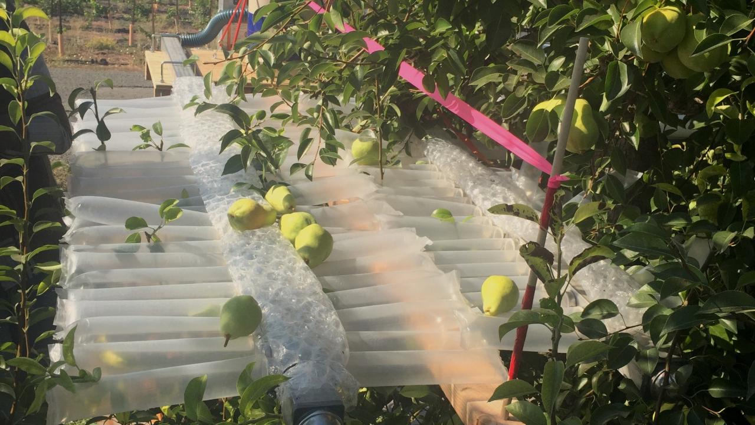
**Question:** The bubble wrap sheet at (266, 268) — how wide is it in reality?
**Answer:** 0.16 m

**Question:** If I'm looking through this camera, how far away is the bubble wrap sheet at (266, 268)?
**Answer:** 2.45 m

